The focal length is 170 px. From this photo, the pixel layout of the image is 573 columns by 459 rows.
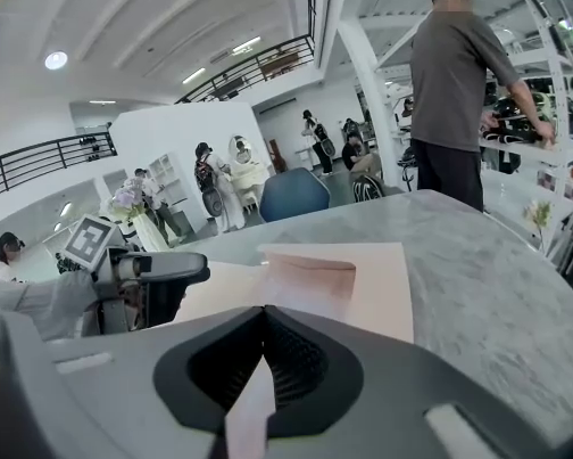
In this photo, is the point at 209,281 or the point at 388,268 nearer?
the point at 388,268

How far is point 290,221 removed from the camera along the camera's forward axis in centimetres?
56.3

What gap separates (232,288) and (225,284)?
2.9 cm

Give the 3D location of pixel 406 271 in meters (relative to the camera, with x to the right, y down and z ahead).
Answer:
(0.140, 0.049, 0.181)

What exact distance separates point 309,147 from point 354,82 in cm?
240.7

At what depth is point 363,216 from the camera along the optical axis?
43.9 cm

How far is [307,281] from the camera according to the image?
10.95 inches

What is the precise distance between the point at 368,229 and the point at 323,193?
67.5 cm

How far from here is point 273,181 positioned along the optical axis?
1096 millimetres

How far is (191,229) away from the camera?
3.64m

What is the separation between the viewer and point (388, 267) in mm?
196

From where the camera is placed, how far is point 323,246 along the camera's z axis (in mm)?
271

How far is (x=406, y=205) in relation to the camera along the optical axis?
409 mm

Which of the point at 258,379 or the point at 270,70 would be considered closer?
the point at 258,379

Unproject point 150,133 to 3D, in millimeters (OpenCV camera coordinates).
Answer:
(-3132, -2252, 2967)

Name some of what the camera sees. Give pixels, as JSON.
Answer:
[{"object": "person", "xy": [458, 75]}]

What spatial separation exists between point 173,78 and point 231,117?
595.8cm

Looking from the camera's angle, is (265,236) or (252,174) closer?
(265,236)
